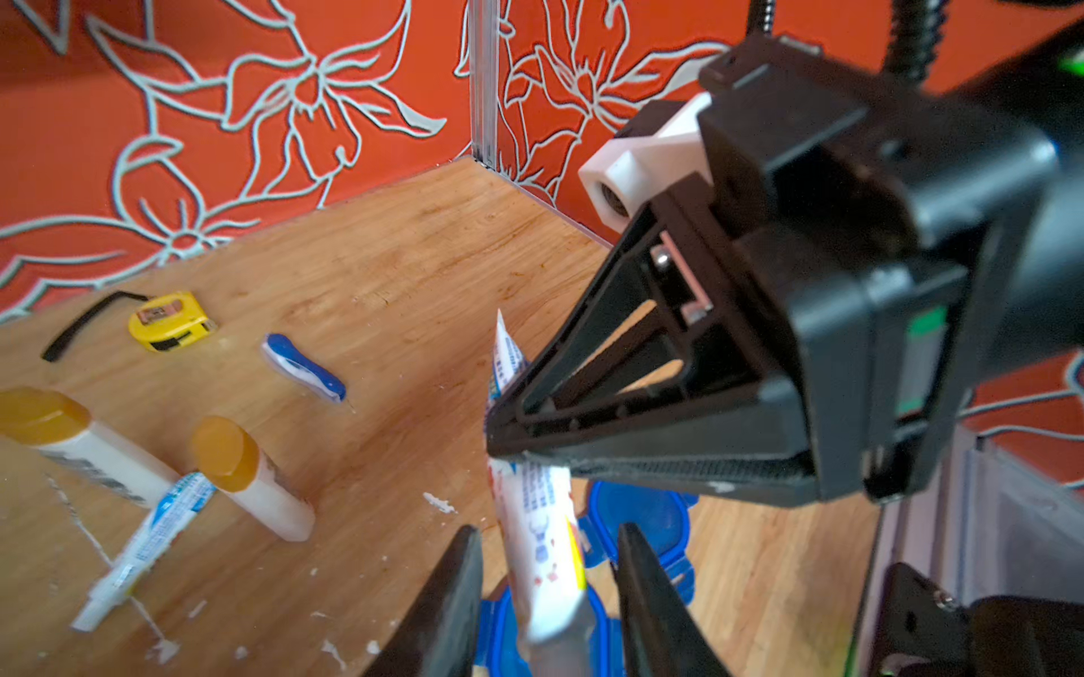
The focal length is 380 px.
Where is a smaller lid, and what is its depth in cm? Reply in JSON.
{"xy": [223, 447], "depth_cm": 20.4}
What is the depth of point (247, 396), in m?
0.346
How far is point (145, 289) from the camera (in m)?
0.408
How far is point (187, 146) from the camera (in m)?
0.419
